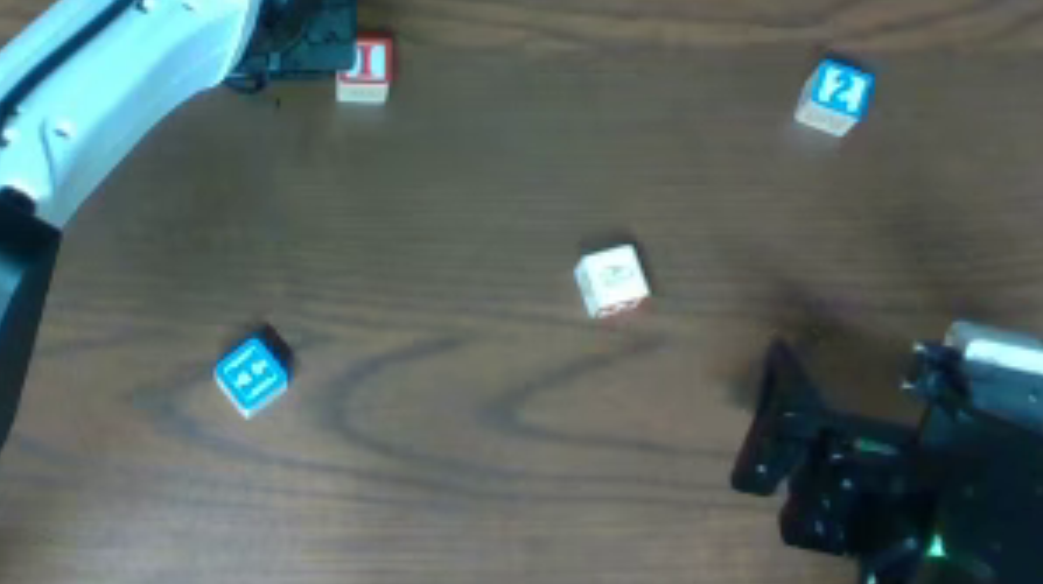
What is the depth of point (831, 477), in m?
0.721
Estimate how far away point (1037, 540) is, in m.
0.602
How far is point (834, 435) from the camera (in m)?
0.717
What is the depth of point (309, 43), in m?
0.829
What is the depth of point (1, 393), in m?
0.518
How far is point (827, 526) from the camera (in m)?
0.741
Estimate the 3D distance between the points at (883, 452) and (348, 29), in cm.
32.8
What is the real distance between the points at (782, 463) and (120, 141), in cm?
36.7
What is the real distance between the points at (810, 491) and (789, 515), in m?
0.023
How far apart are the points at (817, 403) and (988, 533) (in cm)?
13.3
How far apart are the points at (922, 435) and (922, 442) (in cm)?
0.5
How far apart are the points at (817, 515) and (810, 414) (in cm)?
5.0
